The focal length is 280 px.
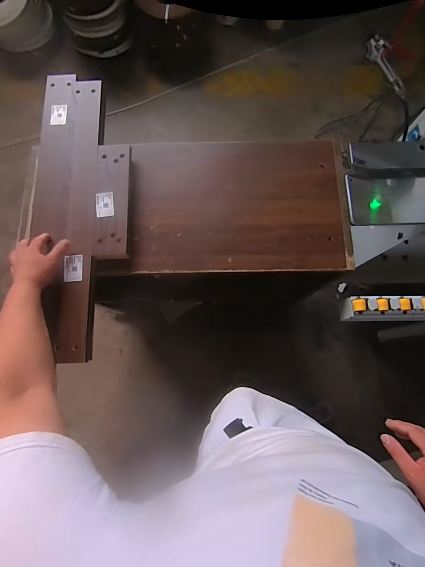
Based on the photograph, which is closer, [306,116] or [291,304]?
[291,304]

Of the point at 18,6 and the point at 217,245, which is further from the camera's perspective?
the point at 18,6

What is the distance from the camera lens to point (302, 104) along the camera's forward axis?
5.031 feet

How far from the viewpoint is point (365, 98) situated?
158.9 centimetres

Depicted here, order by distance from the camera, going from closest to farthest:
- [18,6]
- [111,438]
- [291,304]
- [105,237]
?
[105,237] → [291,304] → [111,438] → [18,6]

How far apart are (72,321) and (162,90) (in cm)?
170.8

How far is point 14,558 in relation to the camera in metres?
0.182

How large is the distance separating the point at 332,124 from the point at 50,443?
6.004 feet

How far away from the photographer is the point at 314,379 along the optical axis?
1254mm

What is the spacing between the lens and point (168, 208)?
68.1cm

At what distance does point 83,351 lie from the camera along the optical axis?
592mm

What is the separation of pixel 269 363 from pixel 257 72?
1625mm

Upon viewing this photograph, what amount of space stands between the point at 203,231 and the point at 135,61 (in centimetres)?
173.0

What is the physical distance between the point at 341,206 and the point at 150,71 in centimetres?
168.1

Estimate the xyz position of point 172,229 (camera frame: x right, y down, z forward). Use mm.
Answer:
(-97, -129, 670)

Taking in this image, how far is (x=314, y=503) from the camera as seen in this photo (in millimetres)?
251

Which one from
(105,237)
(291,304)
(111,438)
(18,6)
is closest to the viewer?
(105,237)

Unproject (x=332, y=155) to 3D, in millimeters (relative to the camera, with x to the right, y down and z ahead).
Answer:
(293, -313, 683)

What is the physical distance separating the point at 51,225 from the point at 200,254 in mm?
354

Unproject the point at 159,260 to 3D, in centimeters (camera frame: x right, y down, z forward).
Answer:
(-12.4, -5.4, 65.7)

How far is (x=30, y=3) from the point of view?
1.599 m

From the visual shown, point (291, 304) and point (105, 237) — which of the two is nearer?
point (105, 237)

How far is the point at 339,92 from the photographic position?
1490 millimetres
